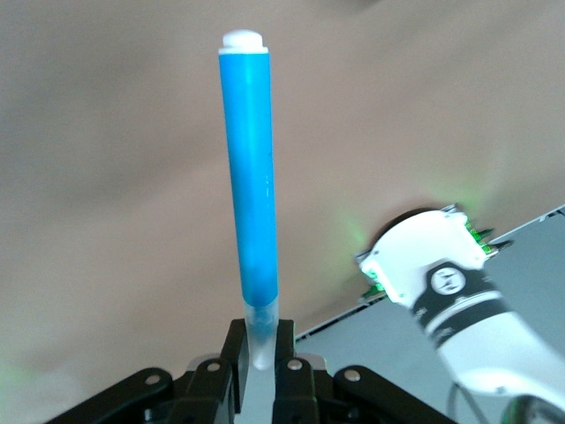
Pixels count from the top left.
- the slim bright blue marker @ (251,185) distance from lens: 0.110 meters
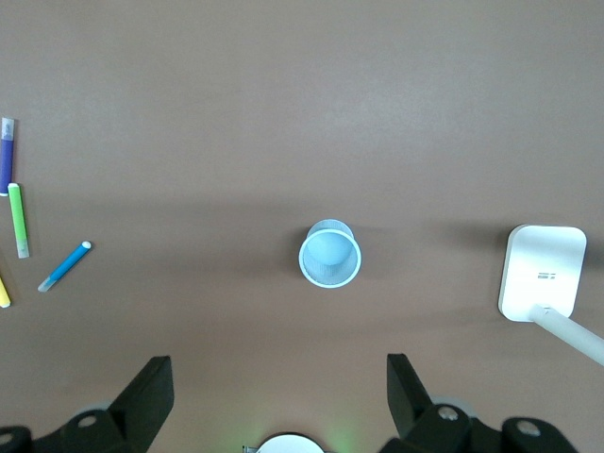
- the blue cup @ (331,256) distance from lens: 0.620 meters
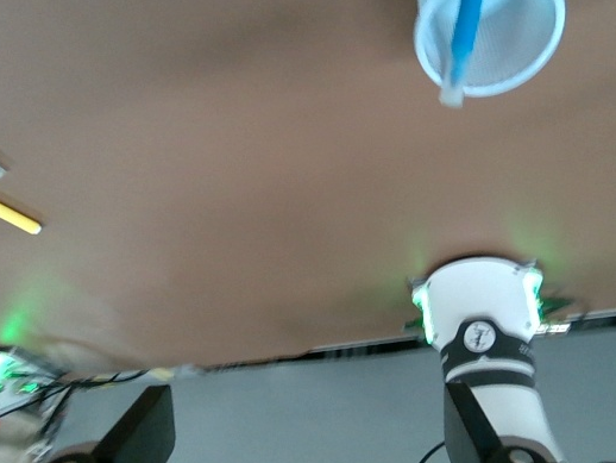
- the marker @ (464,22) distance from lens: 0.300 meters
